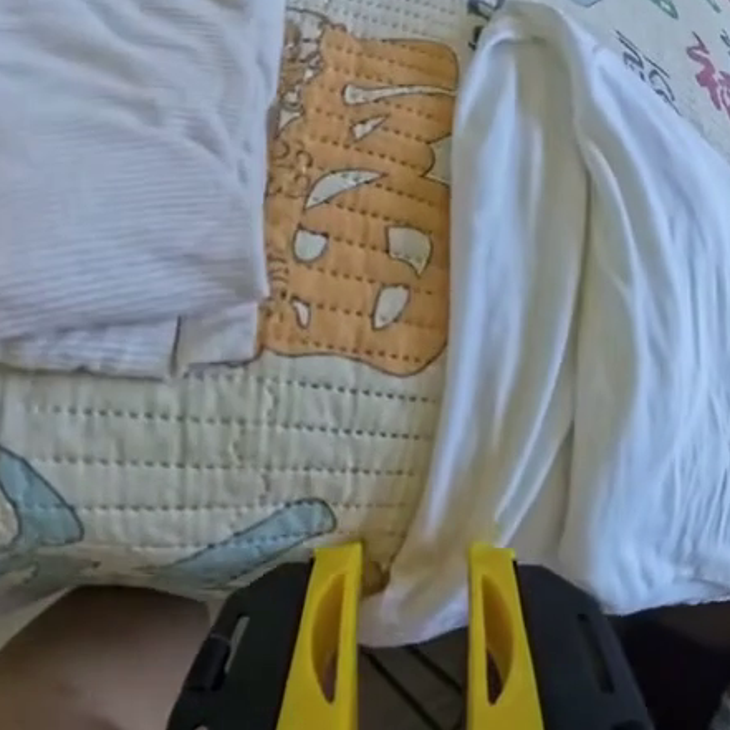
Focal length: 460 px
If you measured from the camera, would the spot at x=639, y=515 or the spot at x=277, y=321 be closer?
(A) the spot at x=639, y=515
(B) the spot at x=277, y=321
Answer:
(B) the spot at x=277, y=321
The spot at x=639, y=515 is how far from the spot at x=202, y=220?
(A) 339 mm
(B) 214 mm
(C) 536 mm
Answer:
(B) 214 mm
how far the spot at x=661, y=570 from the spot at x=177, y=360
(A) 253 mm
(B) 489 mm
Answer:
(A) 253 mm
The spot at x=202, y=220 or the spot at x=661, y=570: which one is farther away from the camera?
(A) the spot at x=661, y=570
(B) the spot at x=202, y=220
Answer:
(A) the spot at x=661, y=570
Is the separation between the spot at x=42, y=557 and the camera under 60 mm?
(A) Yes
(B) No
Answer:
(B) No
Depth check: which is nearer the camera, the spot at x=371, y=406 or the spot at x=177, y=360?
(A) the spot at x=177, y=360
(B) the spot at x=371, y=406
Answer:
(A) the spot at x=177, y=360
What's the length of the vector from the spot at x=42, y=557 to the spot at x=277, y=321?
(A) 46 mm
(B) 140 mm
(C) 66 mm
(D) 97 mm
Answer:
(D) 97 mm
